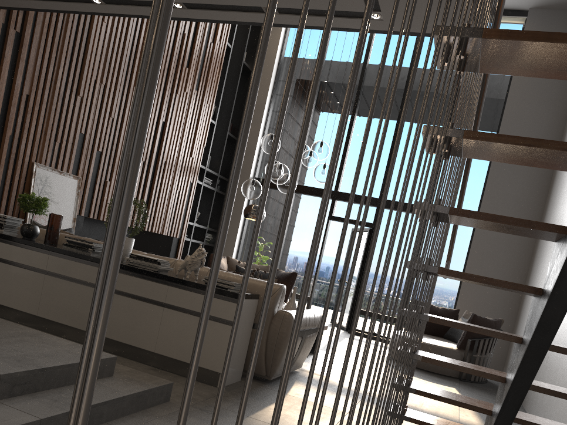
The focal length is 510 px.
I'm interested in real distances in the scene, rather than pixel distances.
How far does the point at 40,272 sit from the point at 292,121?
22.9 feet

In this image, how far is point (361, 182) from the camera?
9.79 metres

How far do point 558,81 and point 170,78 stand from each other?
20.2ft

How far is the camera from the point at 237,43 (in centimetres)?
1024

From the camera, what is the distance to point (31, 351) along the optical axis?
2601 mm

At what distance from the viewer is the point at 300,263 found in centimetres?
991

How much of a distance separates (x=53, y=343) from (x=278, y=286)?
1.71 meters

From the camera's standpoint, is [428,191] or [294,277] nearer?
[428,191]

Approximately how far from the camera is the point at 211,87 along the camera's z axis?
8.90m

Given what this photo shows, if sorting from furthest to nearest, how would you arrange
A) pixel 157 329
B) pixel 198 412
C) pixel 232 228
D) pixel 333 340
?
pixel 232 228 > pixel 333 340 > pixel 157 329 > pixel 198 412

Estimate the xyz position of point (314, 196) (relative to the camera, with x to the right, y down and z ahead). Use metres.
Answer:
(0.59, -0.30, 10.03)

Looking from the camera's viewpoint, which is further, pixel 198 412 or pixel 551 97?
pixel 551 97

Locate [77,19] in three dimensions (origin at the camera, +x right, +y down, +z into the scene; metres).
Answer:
(-2.27, -2.10, 6.08)

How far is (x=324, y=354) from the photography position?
6.03 metres

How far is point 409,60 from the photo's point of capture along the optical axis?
32.4 feet

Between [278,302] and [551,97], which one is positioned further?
[551,97]

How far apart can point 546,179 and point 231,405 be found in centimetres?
726

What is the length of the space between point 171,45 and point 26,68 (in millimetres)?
2575

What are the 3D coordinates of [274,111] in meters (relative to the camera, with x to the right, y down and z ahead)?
(-0.17, -1.96, 10.61)

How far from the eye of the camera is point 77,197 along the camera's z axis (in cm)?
630

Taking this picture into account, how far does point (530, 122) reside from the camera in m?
8.77

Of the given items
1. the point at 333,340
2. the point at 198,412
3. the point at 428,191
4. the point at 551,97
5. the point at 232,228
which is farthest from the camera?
the point at 232,228

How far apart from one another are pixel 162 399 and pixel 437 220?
6.22 feet
